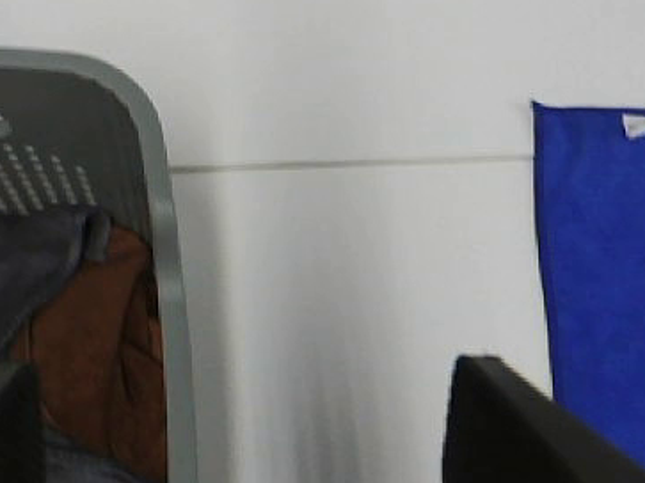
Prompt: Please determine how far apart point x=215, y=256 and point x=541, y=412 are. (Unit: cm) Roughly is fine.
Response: 43 centimeters

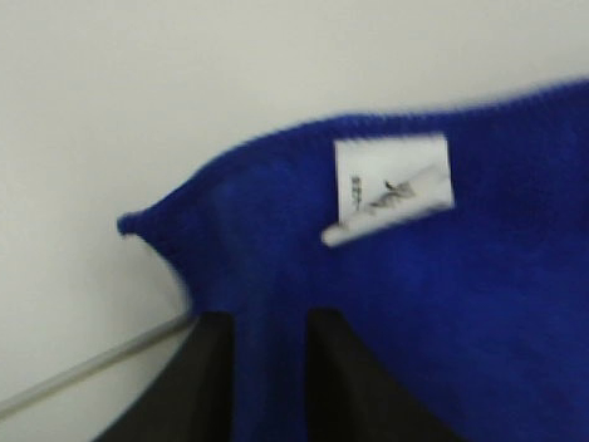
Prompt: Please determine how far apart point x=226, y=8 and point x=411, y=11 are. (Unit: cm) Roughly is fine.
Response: 7 centimeters

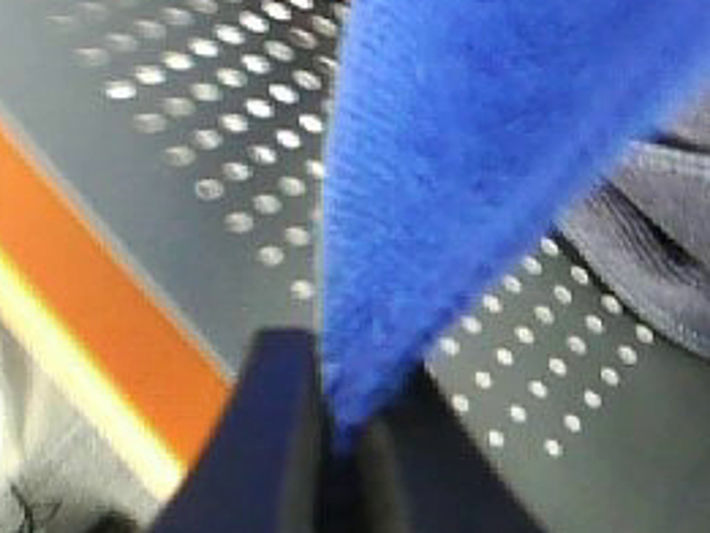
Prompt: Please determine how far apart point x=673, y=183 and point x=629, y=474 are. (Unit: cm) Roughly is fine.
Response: 7 centimeters

